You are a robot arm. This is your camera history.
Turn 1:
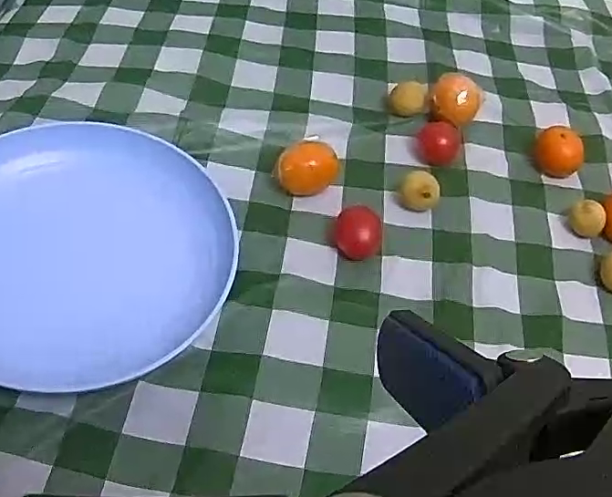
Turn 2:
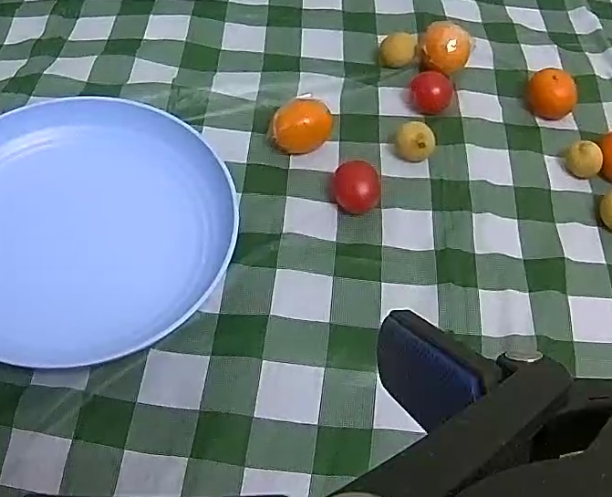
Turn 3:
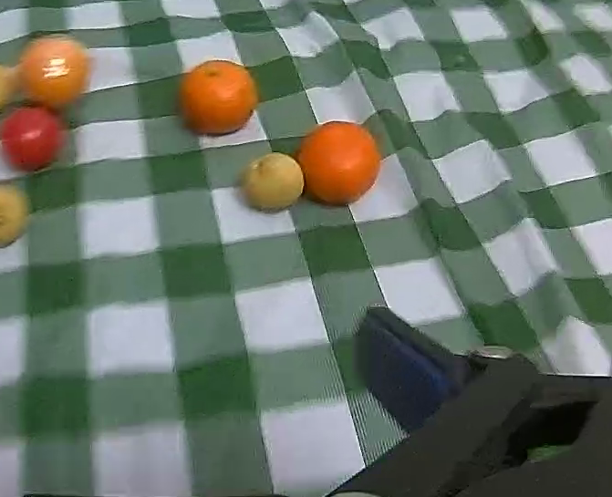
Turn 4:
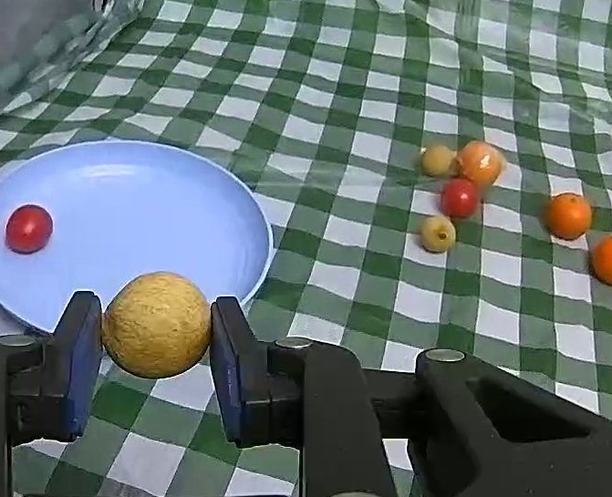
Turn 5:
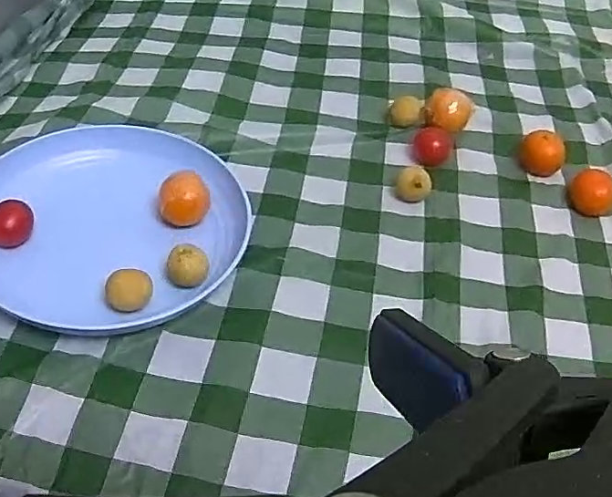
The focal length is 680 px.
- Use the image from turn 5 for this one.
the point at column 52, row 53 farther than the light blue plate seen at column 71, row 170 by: 0.133 m
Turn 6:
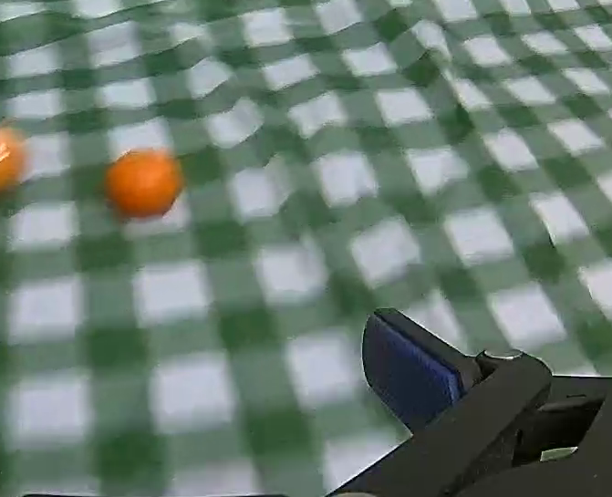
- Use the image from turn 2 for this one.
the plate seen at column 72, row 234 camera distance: 0.384 m
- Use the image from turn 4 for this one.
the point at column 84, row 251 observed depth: 0.433 m
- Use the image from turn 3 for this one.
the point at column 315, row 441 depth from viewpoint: 0.235 m
